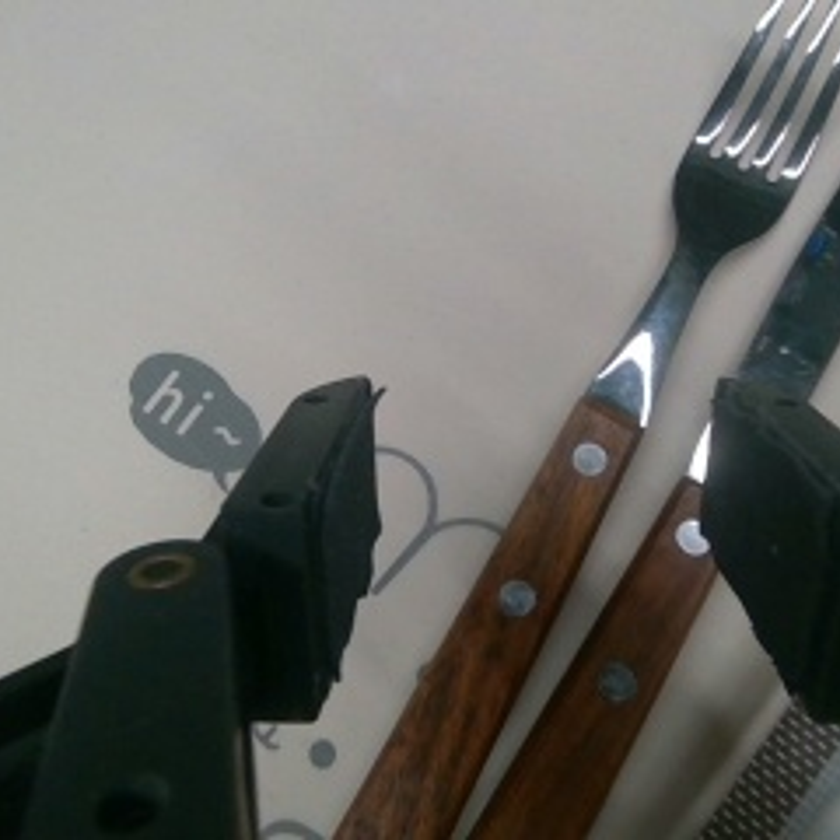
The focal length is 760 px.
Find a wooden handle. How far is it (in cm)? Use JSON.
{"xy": [407, 803], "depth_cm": 11.5}
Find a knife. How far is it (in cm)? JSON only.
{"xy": [551, 792], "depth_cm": 11.4}
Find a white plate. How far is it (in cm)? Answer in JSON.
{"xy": [309, 194], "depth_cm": 16.4}
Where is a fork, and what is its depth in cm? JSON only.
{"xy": [743, 166], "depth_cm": 15.9}
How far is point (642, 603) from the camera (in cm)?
12.4
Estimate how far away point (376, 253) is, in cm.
15.8
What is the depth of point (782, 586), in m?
0.083
